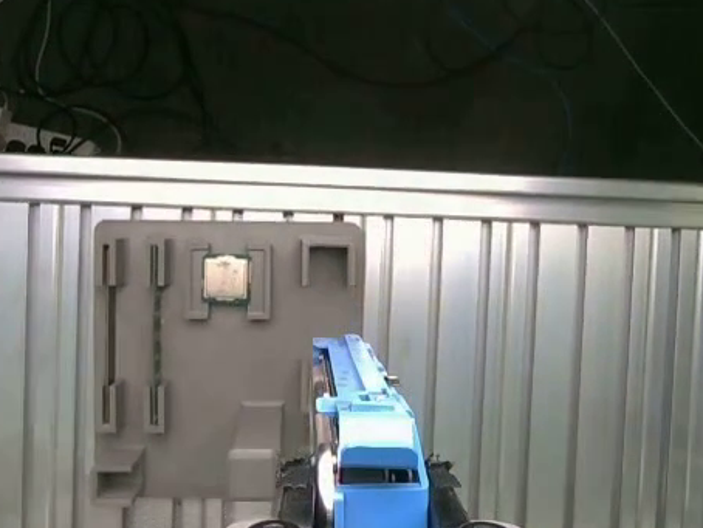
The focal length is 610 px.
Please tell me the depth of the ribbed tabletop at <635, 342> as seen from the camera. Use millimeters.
512 millimeters

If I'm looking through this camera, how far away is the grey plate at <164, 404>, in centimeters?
45.4 centimeters

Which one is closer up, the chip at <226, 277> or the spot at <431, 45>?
the chip at <226, 277>

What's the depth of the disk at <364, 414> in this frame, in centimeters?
15.8 centimeters

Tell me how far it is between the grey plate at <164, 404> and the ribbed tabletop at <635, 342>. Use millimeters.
380 millimeters

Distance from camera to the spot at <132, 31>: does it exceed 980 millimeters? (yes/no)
yes

